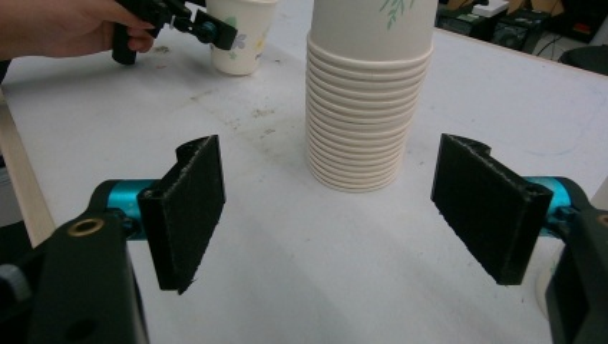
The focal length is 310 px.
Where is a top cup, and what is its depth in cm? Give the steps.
Location: (367, 30)
Edge pixels: (310, 30), (432, 30)
Span in pixels = 432 - 310 = 122 px
Real span ~ 6.3 cm
Depth = focal length * real span / span in pixels = 310 * 6.3 / 122 = 16.0 cm
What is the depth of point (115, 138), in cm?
26.3
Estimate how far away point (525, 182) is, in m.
0.075
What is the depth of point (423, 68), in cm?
17.1
